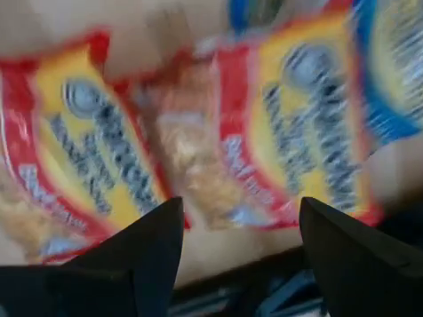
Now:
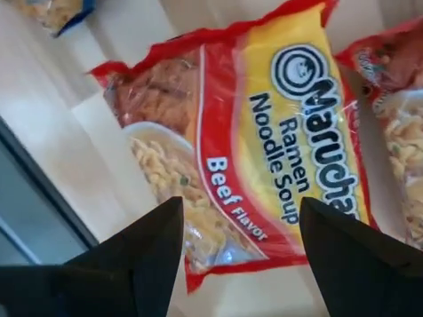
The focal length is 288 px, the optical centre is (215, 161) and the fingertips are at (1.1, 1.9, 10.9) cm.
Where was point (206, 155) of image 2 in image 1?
[17, 164]
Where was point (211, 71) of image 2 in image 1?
[9, 95]
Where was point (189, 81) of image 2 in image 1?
out of view
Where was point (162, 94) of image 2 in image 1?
out of view
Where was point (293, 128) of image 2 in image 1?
[91, 141]
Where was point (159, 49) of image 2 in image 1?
out of view
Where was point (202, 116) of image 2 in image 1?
[5, 133]
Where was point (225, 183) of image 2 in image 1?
[39, 187]
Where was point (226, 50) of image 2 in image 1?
[20, 77]
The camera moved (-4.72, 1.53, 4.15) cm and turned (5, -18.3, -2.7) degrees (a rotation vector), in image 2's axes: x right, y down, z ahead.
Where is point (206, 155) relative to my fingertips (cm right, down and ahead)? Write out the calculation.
Same point in image 1: (17, 164)
Lens distortion: small
With the camera's turn undone = (17, 164) rotated by (-5, 18.3, 2.7) degrees = (130, 181)
Parallax in x = 130 - 206 = -76 px
Pixels from centre = 130 - 215 = -85 px
Depth = (focal length * move right - pixels from centre * move ahead) / parallax = (288 * (-4.72) - (-85) * 4.15) / (-76) = (-1359.36 - (-352.75)) / (-76) = -1006.61 / (-76) = 13.2 cm
Right of the camera = (x - centre x) * depth / focal length = (206 - 215) * 13.2 / 288 = -0.4 cm
Down from the camera = (y - centre y) * depth / focal length = (155 - 161) * 13.2 / 288 = -0.3 cm
Offset = (right, down, depth) - fingertips = (-0.4, -0.3, 13.2) - (1.1, 1.9, 10.9) = (-1.5, -2.2, 2.3) cm
Would the fingertips close on that exact spot? no
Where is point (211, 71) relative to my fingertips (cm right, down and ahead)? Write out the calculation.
Same point in image 1: (9, 95)
Lens distortion: small
With the camera's turn undone = (9, 95) rotated by (-5, 18.3, 2.7) degrees = (129, 123)
Parallax in x = 129 - 211 = -82 px
Pixels from centre = 129 - 215 = -86 px
Depth = (focal length * move right - pixels from centre * move ahead) / parallax = (288 * (-4.72) - (-86) * 4.15) / (-82) = (-1359.36 - (-356.9)) / (-82) = -1002.46 / (-82) = 12.2 cm
Right of the camera = (x - centre x) * depth / focal length = (211 - 215) * 12.2 / 288 = -0.2 cm
Down from the camera = (y - centre y) * depth / focal length = (71 - 161) * 12.2 / 288 = -3.8 cm
Offset = (right, down, depth) - fingertips = (-0.2, -3.8, 12.2) - (1.1, 1.9, 10.9) = (-1.3, -5.7, 1.3) cm
Would the fingertips close on that exact spot? no
